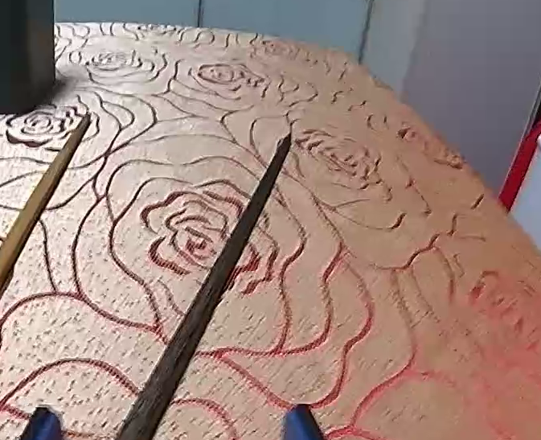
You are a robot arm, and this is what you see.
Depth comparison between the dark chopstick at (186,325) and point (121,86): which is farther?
point (121,86)
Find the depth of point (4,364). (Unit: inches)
around 5.0 inches
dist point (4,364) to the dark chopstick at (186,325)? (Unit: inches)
around 2.3 inches
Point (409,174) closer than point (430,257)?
no
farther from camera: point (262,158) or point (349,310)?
point (262,158)
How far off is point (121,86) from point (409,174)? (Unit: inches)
around 8.2 inches
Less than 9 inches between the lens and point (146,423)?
yes
